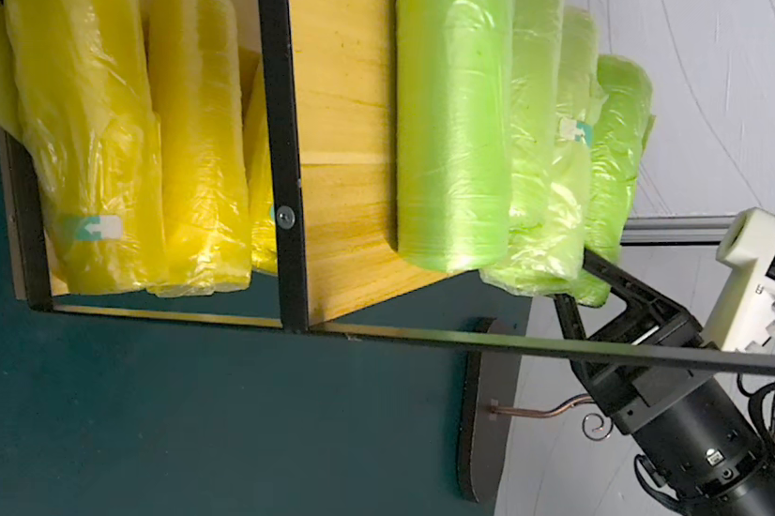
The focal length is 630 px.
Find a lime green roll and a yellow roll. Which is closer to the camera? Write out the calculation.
Lime green roll: pixel (625, 122), depth ≈ 37.2 cm
Yellow roll: pixel (68, 5), depth ≈ 25.2 cm
Depths: 25.2 < 37.2
Answer: yellow roll
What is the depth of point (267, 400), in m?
0.46
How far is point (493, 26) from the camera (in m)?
0.23
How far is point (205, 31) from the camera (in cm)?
31.7
